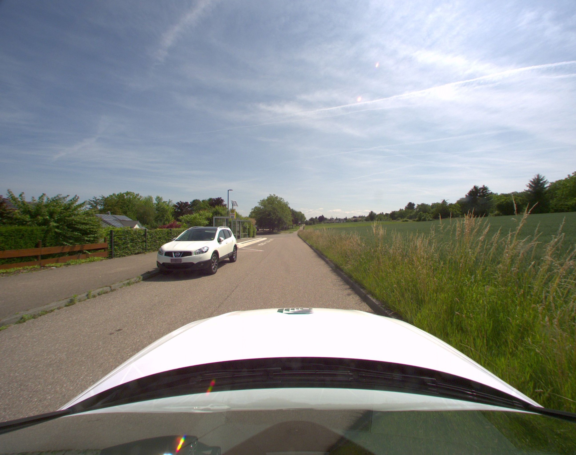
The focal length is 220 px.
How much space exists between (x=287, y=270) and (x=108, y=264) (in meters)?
6.87

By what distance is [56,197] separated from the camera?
802 cm

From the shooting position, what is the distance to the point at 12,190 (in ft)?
23.8

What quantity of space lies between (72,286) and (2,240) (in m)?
3.23

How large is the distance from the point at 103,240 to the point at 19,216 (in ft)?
8.68

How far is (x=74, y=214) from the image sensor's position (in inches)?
327

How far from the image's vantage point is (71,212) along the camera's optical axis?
8.62 metres

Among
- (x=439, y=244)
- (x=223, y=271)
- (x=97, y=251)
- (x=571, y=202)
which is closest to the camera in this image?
(x=439, y=244)

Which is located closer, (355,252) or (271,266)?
(355,252)

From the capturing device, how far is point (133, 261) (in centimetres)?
921

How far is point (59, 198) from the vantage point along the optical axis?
8017 mm

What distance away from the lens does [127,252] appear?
35.4ft

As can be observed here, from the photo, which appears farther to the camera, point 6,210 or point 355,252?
point 6,210

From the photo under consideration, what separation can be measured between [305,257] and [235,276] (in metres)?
4.99

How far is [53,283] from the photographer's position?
17.9 ft

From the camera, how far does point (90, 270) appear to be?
23.1ft

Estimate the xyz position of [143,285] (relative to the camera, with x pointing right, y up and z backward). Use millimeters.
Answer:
(-4084, -1604, -5932)

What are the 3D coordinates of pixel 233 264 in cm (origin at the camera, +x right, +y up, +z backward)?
(-254, -164, -939)

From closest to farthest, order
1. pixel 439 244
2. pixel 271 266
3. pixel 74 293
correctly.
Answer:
pixel 74 293 < pixel 439 244 < pixel 271 266

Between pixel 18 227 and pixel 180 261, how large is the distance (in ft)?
17.3

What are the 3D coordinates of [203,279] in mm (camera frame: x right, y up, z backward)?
(-2696, -1585, -6554)

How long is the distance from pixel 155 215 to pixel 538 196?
11338 cm

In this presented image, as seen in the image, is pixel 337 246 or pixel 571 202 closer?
pixel 337 246
